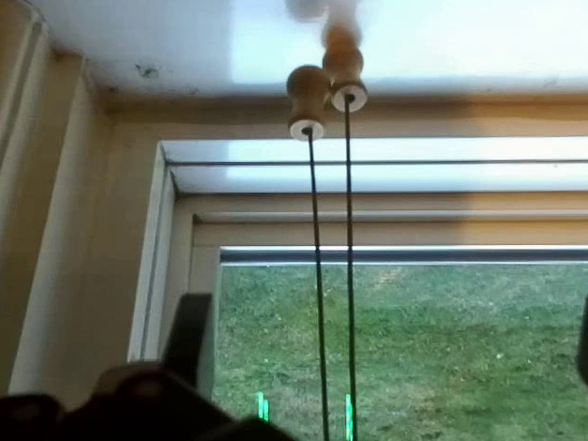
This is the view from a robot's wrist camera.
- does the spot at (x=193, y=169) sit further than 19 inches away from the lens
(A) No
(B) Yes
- A
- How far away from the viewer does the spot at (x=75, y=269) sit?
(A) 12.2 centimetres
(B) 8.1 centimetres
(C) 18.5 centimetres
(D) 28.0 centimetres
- D
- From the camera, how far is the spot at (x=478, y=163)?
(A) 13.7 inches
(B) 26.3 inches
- A
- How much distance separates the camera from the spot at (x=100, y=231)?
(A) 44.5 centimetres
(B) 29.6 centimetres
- B
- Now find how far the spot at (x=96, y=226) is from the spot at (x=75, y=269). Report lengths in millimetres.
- 24 millimetres
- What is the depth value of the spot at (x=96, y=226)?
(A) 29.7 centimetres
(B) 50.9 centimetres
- A
